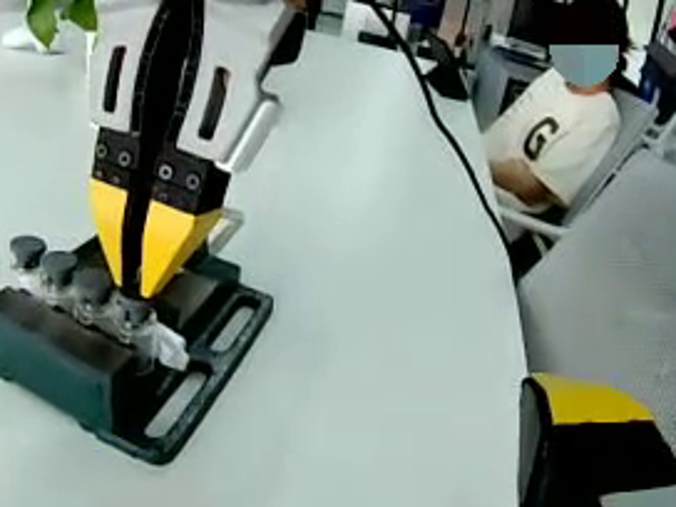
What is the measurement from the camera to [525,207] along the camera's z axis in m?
1.143

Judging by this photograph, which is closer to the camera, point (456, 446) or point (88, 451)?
point (88, 451)

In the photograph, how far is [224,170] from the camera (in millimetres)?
191

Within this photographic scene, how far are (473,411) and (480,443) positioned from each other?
0.085 feet

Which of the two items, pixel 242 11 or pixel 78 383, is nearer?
pixel 242 11

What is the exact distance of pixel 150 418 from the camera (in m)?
0.234

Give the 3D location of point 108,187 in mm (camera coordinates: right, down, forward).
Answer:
(-92, -25, 195)

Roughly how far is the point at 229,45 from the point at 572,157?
1.111 meters

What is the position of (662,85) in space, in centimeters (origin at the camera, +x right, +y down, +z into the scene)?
(161.2, -70.4, 210.4)

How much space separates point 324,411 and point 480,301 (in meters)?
0.192

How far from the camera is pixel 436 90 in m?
1.156

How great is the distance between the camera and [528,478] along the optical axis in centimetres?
9.6

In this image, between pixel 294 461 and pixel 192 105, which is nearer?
pixel 192 105

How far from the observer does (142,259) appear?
199 millimetres

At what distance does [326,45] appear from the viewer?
1457mm

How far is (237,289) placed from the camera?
333 millimetres

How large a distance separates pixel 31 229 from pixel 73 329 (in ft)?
0.553

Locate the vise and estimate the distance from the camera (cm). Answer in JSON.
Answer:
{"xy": [177, 379], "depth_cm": 26.2}
